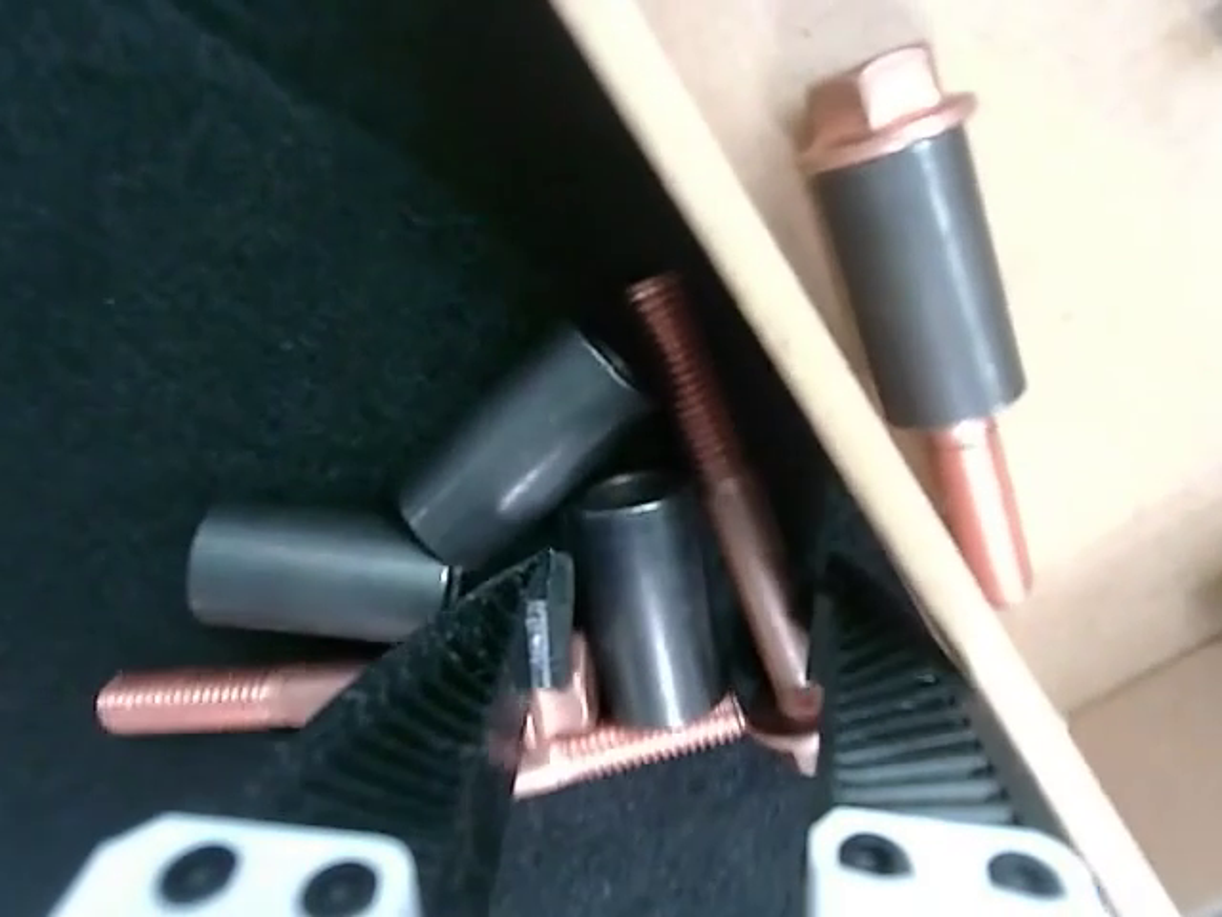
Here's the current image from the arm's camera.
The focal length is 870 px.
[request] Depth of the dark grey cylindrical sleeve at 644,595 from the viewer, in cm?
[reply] 12.8 cm
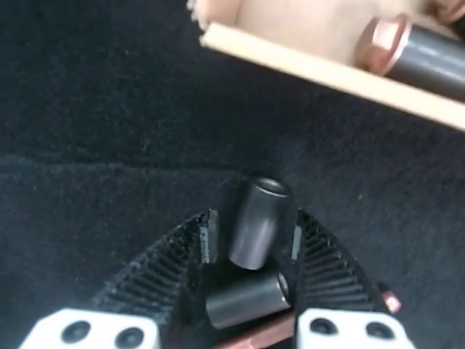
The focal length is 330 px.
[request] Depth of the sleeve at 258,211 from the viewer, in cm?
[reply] 13.2 cm
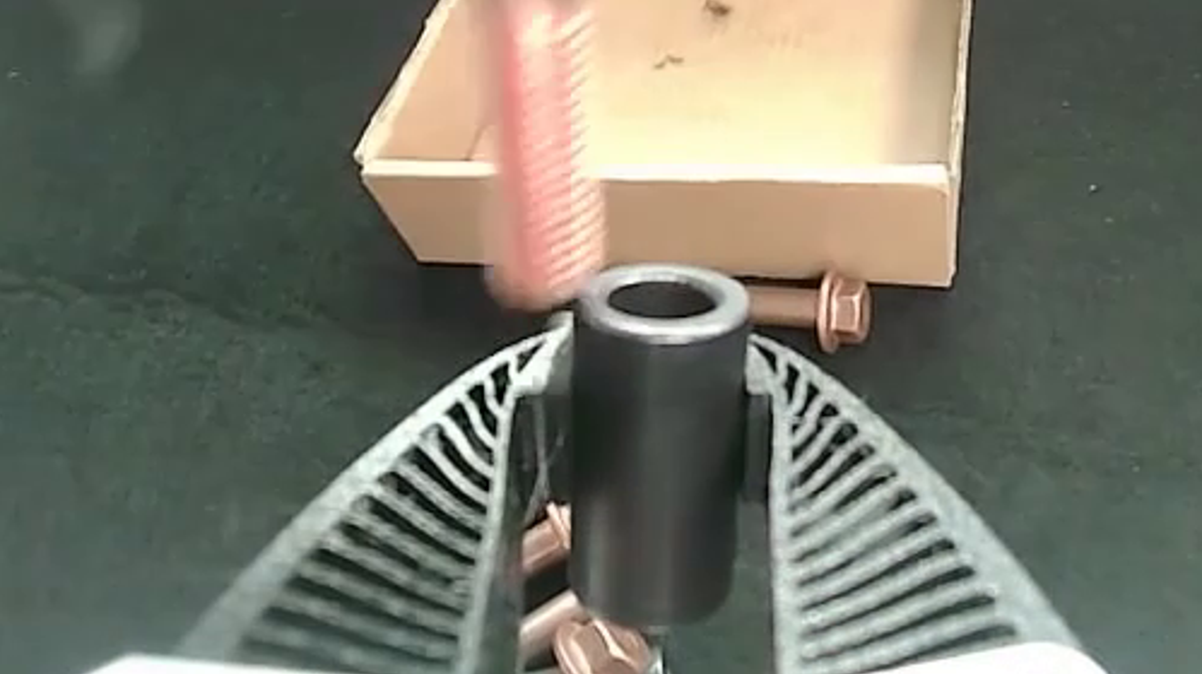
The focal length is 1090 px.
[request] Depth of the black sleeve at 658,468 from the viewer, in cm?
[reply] 11.6 cm
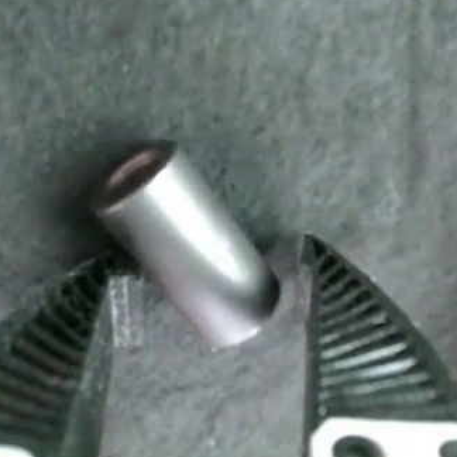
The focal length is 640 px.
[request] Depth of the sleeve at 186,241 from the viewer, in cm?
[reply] 11.4 cm
